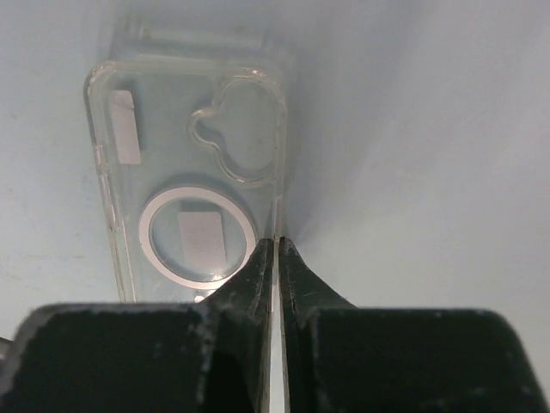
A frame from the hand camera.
What's the distance from my viewpoint to the case at (186, 164) (metres)? 0.142 m
How far do I shift left or right to line up with the case at (186, 164) (metres)? Left 0.036 m
